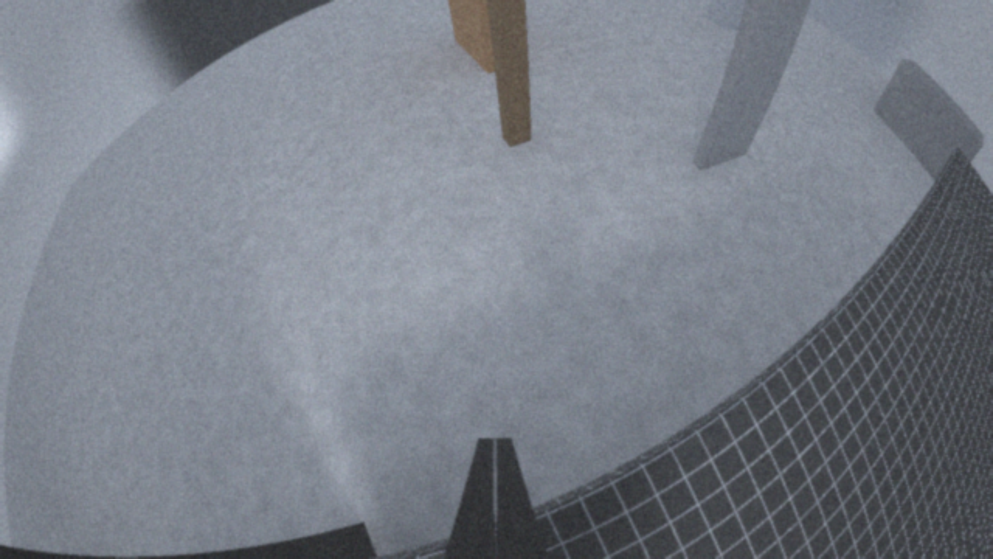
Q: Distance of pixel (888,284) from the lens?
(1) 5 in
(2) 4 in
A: 1
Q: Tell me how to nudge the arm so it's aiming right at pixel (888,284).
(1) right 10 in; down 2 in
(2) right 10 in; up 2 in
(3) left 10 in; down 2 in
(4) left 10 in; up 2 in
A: 2
